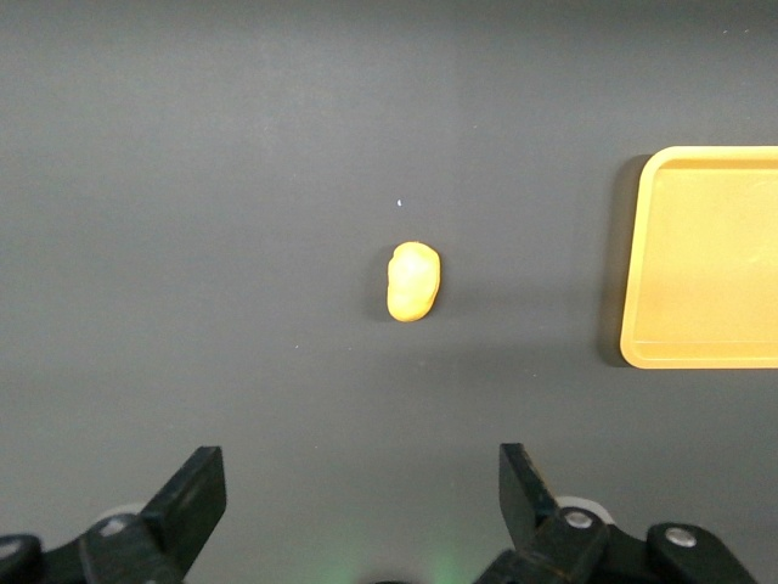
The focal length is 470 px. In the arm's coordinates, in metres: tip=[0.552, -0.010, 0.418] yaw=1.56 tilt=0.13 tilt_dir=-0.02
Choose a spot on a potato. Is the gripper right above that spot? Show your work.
Potato: pixel (412, 281)
Spot straight below the gripper: (384, 274)
Offset right in the picture ≈ 0.032 m
Offset up in the picture ≈ 0.001 m
Picture right, in the arm's axes = (cos(yaw), sin(yaw)) = (cos(1.56), sin(1.56)) = (0.011, 1.000)
Picture up, in the arm's axes = (-sin(yaw), cos(yaw)) = (-1.000, 0.011)
Move = offset right × picture right + offset up × picture up = 0.032 × (0.011, 1.000) + 0.001 × (-1.000, 0.011) = (-0.001, 0.032) m
New position = tip + move = (0.552, -0.010) + (-0.001, 0.032) = (0.551, 0.022) m
Distance to move = √((-0.001)² + 0.032²) = 0.032 m
Lined up (within 0.02 m)? 0.032 ≥ 0.02, so no
